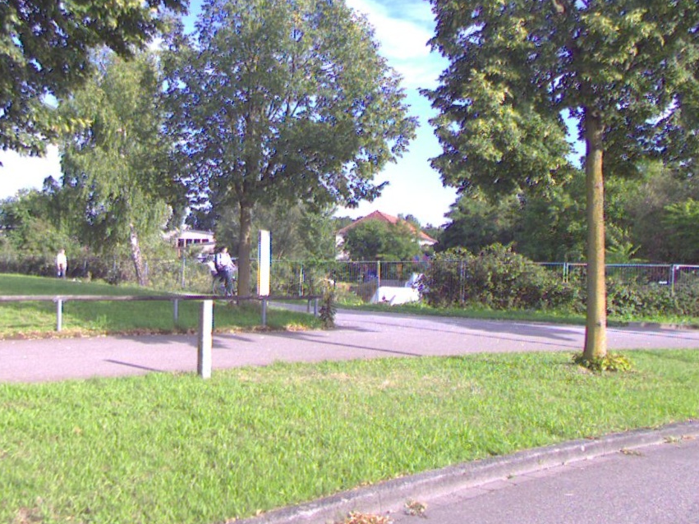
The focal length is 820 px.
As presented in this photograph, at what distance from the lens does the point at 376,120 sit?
17581 millimetres

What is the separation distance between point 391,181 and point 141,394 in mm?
10281

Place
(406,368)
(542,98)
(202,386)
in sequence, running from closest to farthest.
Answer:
(202,386) < (406,368) < (542,98)

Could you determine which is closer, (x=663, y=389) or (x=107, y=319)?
(x=663, y=389)

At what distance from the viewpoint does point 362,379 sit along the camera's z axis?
1055cm

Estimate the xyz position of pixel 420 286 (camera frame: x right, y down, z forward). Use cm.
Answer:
(260, 91, 3259)

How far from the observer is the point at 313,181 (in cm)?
1673

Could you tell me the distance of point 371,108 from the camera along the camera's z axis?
58.3 ft

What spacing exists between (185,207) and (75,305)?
4005 millimetres

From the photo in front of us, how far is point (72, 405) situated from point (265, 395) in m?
2.16

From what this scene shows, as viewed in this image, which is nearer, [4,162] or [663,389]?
[4,162]

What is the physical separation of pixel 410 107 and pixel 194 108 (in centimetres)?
482

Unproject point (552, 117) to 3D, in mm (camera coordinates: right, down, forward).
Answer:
(2533, -1795, 11283)

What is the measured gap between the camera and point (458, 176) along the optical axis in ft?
35.6

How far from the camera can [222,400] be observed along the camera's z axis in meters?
8.27

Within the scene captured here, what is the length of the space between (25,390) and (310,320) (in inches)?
376

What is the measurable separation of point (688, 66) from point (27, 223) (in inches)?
2486

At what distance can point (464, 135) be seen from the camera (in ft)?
35.3

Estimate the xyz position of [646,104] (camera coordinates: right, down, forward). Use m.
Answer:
(4.00, -2.09, 12.36)

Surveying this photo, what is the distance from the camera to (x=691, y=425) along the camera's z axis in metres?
8.61

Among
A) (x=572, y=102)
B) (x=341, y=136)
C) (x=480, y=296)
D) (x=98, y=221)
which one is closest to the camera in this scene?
(x=572, y=102)

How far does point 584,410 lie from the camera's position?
8.84 metres

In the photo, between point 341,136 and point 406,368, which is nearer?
point 406,368
